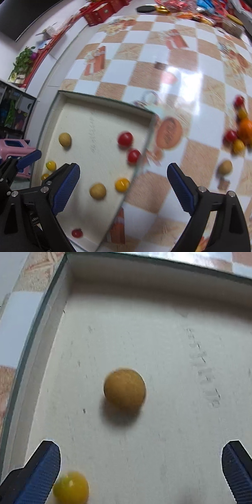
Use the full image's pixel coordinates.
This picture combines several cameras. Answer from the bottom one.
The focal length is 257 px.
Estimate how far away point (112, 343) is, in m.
0.180
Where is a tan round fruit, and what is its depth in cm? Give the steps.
Location: (124, 389)
Endpoints: (104, 381), (145, 397)
Apparent size = sqrt((145 - 104)^2 + (397 - 381)^2) = 44 px
Real size ≈ 2.6 cm
Distance from the camera = focal length * real size / apparent size = 257 * 2.6 / 44 = 15.2 cm
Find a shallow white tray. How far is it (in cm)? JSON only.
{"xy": [63, 266], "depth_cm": 16.7}
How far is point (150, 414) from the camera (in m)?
0.167
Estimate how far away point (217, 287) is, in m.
0.179
